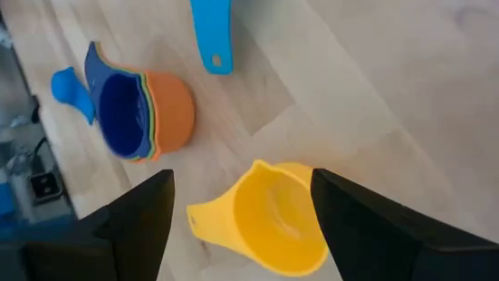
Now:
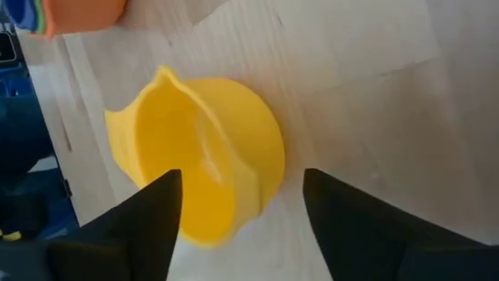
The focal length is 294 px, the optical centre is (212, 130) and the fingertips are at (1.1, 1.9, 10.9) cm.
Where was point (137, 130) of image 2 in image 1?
[235, 209]
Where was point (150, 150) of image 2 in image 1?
[246, 223]
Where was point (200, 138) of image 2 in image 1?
[275, 210]
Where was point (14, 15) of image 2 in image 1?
[121, 149]
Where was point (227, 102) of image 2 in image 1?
[304, 175]
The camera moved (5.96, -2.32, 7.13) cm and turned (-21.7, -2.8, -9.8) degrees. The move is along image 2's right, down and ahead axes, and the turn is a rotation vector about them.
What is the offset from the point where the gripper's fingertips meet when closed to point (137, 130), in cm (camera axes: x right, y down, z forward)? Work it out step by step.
In image 1: (235, 209)
Lens distortion: small
With the camera's turn undone = (235, 209) rotated by (21.7, 2.8, 9.8) degrees = (245, 100)
Shift in x = 245 - 137 = 108 px
Pixels from centre = 245 - 212 = 33 px
Depth = (focal length × move right - pixels from centre × move ahead) / shift = (294 × 5.96 - 33 × 7.13) / 108 = (1752.24 - 235.29) / 108 = 1516.95 / 108 = 14.0 cm
Right of the camera = (x - centre x) × depth / focal length = (137 - 212) × 14.0 / 294 = -3.6 cm
Down from the camera = (y - centre y) × depth / focal length = (130 - 130) × 14.0 / 294 = 0.0 cm
From the fingertips = (right, down, depth) - fingertips = (-3.6, 0.0, 14.0) - (1.1, 1.9, 10.9) = (-4.7, -1.9, 3.1) cm
Between the fingers? no
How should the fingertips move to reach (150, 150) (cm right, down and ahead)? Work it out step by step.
In image 1: (246, 223)
Lens distortion: small
With the camera's turn undone = (246, 223) rotated by (21.7, 2.8, 9.8) degrees = (252, 115)
Shift in x = 252 - 150 = 102 px
Pixels from centre = 252 - 212 = 40 px
Depth = (focal length × move right - pixels from centre × move ahead) / shift = (294 × 5.96 - 40 × 7.13) / 102 = (1752.24 - 285.2) / 102 = 1467.04 / 102 = 14.4 cm
Right of the camera = (x - centre x) × depth / focal length = (150 - 212) × 14.4 / 294 = -3.0 cm
Down from the camera = (y - centre y) × depth / focal length = (150 - 130) × 14.4 / 294 = 1.0 cm
From the fingertips = (right, down, depth) - fingertips = (-3.0, 1.0, 14.4) - (1.1, 1.9, 10.9) = (-4.1, -0.9, 3.5) cm
Between the fingers? no
